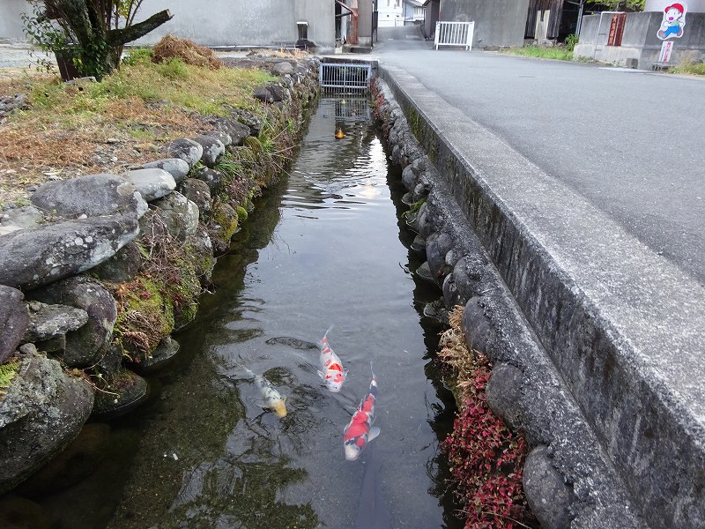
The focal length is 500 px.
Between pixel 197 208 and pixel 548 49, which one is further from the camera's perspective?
pixel 548 49

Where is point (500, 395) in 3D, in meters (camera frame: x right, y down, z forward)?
(0.75, 0.66, 2.53)

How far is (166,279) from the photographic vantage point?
13.3 ft

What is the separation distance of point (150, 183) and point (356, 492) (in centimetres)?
281

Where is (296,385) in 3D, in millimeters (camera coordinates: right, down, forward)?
(-422, 915, 3762)

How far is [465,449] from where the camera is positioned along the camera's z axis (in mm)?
2807

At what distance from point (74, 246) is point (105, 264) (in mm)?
527

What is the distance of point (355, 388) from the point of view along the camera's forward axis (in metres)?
3.71

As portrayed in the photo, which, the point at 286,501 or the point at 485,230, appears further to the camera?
the point at 485,230

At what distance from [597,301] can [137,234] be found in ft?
9.65

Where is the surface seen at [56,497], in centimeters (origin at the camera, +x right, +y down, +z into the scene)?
(-161, 127, 271)

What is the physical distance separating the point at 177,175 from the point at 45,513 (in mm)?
2879

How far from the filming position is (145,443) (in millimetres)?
3176

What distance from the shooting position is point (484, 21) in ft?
99.0

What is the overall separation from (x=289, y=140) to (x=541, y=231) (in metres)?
7.80

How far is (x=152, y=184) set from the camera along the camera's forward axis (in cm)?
403

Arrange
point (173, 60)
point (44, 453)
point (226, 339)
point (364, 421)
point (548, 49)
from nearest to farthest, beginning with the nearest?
point (44, 453) < point (364, 421) < point (226, 339) < point (173, 60) < point (548, 49)

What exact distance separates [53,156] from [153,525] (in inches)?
133

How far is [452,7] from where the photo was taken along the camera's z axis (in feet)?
100

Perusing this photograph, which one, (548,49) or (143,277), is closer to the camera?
(143,277)

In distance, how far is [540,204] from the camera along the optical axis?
10.2 feet

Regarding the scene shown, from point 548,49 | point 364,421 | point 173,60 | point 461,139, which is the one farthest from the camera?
point 548,49

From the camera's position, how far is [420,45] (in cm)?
3306
